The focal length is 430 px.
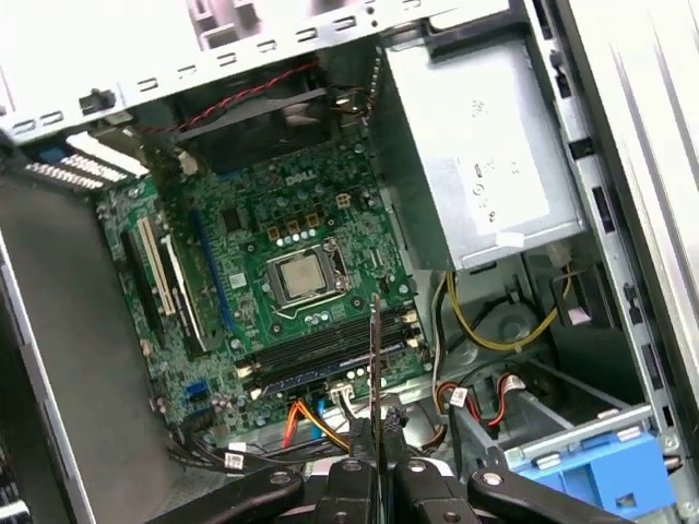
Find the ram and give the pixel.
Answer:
(375, 361)

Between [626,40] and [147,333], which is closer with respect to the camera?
[626,40]

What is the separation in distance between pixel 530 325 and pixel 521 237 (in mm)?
181

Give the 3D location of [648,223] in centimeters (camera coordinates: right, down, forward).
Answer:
(16.2, -2.4, 23.1)

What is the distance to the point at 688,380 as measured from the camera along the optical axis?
233mm

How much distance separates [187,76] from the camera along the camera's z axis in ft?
0.744

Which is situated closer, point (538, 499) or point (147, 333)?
point (538, 499)

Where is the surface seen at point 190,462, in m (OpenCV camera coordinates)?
(-0.121, 0.150, 0.330)

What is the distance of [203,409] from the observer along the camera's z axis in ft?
1.223

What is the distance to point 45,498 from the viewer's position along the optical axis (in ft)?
0.748

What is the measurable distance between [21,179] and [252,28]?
0.230m

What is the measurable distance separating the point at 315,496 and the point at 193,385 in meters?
0.297

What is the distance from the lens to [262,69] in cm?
23.4

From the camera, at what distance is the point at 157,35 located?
39.2 centimetres

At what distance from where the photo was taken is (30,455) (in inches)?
8.95

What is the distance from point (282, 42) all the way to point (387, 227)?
0.632ft

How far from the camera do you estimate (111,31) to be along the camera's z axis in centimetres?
39.2

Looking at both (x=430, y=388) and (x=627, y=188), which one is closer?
(x=627, y=188)
